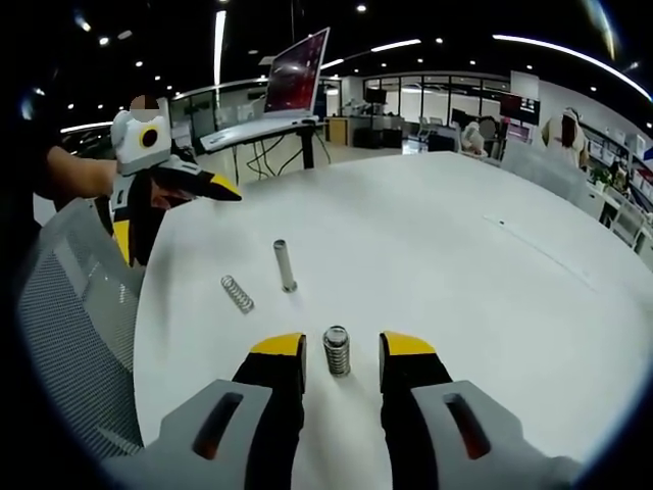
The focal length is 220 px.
**Question:** Say which is more distant from the camera: the spring-clad pin at column 336, row 350 or the surface at column 335, row 66.
**Answer:** The surface at column 335, row 66.

**Question:** Tell me the distance from the camera to the surface at column 245, row 101.
**Answer:** ~173.8 in.

**Question:** The surface at column 423, row 121 is how far from the camera?
**Answer:** ~180.0 in.

**Question:** Measure how much further back the surface at column 440, row 313 is relative to the surface at column 336, row 422.
**Answer:** ~2.9 in.

**Question:** What is the Euclidean distance between the spring-clad pin at column 336, row 350 and the surface at column 336, row 422?
**Answer:** ~2.3 in.

**Question:** Let me know the depth of the surface at column 421, row 191.
**Answer:** ~17.5 in.

**Question:** How far are the surface at column 381, row 286 and the surface at column 335, row 66 from each other?
**Answer:** ~254.9 in.

